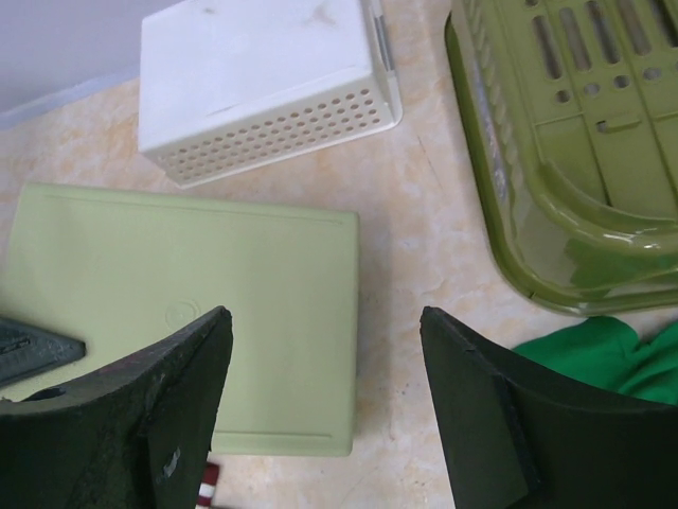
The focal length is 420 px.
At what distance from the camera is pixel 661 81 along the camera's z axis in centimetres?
23.7

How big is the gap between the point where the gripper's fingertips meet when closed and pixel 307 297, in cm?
15.7

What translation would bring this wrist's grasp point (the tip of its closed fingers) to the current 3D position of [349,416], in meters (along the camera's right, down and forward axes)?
(0.011, 0.093, 0.148)

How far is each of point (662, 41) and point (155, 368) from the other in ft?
1.035

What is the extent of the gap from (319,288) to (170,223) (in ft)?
0.392

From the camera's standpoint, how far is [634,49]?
0.809 feet

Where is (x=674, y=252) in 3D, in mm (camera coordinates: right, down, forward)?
(180, -3, 220)

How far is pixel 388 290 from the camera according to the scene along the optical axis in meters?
0.407

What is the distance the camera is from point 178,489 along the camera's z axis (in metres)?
0.095

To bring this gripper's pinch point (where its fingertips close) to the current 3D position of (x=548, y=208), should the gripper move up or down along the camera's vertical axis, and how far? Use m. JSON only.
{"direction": "up", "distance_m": 0.049}

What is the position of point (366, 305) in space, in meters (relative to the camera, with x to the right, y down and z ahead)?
(0.027, 0.047, 0.409)

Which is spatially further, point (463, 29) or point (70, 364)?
point (463, 29)

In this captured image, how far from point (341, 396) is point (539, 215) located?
0.590 feet

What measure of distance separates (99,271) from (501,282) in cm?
33.3

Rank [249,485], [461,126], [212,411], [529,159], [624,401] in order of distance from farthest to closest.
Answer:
1. [461,126]
2. [249,485]
3. [529,159]
4. [212,411]
5. [624,401]

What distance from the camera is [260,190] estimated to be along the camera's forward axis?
484 mm

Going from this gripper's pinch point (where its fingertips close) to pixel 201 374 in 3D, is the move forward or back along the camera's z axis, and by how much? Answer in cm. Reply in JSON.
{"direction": "back", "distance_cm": 3.8}

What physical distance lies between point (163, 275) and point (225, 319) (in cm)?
18.5

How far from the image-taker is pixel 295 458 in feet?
1.281

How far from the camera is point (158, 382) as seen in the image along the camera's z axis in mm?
84

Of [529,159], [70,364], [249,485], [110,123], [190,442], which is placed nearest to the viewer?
[190,442]

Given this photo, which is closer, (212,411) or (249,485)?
(212,411)

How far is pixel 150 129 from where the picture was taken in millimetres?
446

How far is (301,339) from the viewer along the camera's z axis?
302mm

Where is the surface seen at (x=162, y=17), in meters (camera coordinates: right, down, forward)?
(-0.210, -0.286, 0.488)

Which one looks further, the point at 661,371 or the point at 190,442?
the point at 661,371

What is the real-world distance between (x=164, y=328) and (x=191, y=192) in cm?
25.9
